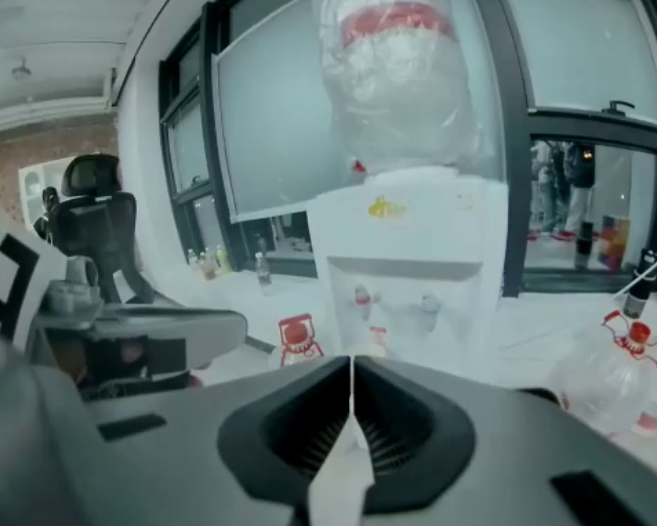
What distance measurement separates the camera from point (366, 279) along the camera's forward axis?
358mm

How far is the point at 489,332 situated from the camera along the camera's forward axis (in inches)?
9.77

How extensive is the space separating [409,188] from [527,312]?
0.733m

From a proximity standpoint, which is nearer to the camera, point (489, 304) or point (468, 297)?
point (489, 304)

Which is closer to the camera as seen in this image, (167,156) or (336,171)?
(336,171)

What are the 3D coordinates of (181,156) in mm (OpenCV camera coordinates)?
(-1398, -970, 1633)

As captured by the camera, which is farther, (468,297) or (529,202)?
(529,202)

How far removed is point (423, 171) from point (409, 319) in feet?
0.821

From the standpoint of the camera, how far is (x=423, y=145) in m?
0.270

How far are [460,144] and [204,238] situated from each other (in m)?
2.134

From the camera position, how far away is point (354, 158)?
35.6 cm

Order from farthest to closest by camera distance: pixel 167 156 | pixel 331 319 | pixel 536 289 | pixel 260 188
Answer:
pixel 167 156
pixel 260 188
pixel 536 289
pixel 331 319

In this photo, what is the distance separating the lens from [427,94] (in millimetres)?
224

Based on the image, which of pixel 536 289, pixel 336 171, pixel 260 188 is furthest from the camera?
pixel 260 188

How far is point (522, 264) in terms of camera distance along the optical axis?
0.594 m

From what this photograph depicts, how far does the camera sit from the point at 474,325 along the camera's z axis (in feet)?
0.867

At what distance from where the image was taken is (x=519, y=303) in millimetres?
598

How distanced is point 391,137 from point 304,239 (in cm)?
106.9

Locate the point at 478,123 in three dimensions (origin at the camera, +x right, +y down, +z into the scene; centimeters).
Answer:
(23.9, -22.7, 24.7)

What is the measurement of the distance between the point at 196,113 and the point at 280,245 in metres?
1.305

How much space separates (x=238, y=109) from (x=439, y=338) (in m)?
1.571

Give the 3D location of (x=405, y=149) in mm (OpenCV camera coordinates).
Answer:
(115, -175, 281)

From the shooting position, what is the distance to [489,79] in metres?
0.477
